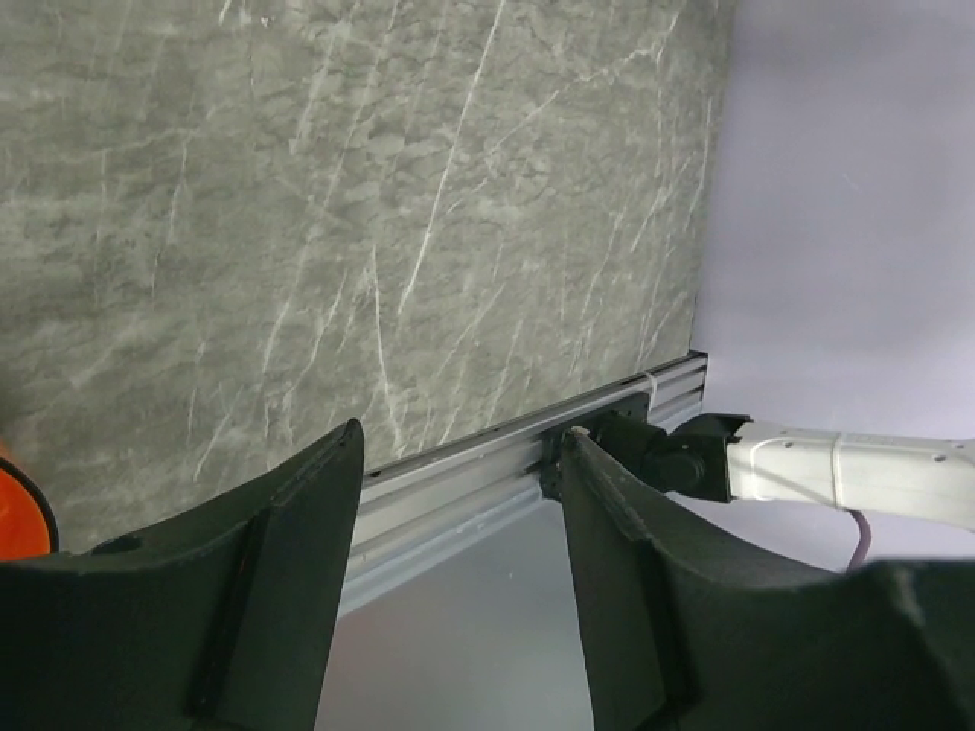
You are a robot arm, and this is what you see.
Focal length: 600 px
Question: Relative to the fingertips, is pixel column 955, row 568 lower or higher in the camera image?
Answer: Lower

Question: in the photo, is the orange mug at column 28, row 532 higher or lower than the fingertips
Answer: Lower

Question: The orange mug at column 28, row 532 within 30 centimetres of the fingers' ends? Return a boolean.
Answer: True

